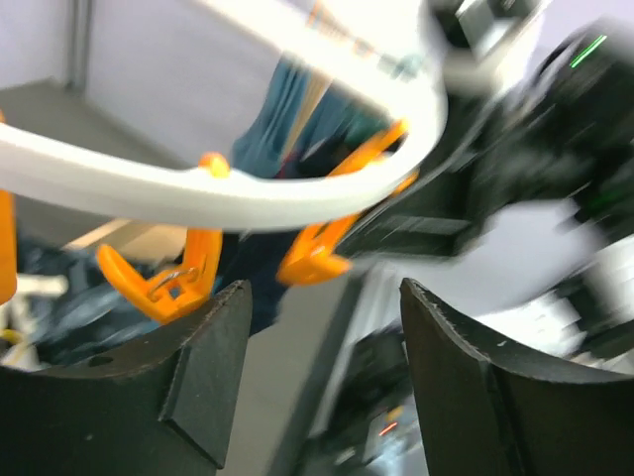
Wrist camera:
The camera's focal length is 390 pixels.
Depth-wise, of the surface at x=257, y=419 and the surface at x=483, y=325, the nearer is the surface at x=483, y=325.
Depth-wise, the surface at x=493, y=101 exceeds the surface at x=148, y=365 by 14.3 centimeters.
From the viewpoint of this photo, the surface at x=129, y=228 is 57.5 centimeters away.
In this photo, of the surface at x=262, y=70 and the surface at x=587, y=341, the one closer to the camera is the surface at x=587, y=341.
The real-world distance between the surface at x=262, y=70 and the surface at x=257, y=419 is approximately 55.8 centimeters.
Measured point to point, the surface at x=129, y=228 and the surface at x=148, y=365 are 56.8 centimeters apart.
